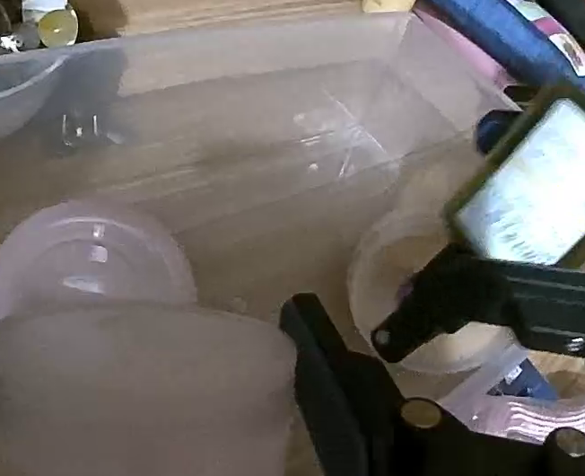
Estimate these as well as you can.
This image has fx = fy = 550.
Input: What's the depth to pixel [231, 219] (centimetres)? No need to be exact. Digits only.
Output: 24
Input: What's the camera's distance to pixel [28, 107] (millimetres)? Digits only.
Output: 177
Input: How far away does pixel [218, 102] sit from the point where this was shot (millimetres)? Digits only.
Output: 233
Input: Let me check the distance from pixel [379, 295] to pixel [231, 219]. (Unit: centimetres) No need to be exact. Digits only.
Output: 8
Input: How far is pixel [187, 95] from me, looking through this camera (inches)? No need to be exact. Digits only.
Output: 9
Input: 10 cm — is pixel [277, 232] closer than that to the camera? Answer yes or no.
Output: No
